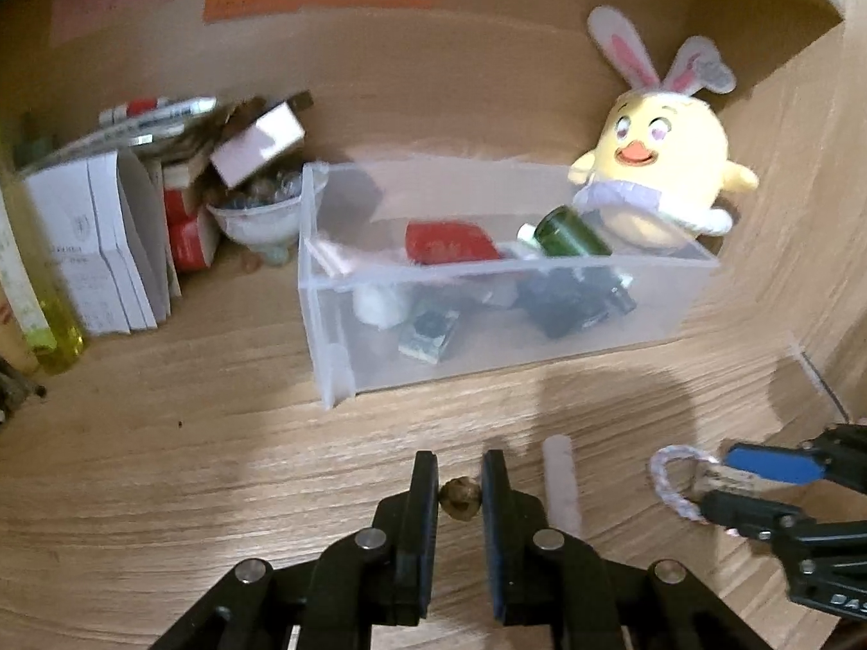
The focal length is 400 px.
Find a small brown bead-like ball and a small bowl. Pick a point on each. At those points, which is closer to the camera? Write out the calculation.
Small brown bead-like ball: pixel (460, 498), depth ≈ 12.2 cm
Small bowl: pixel (257, 218), depth ≈ 25.2 cm
Depths: 12.2 < 25.2
Closer to the camera: small brown bead-like ball
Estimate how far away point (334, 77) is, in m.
0.276
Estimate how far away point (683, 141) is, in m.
0.285
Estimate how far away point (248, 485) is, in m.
0.160
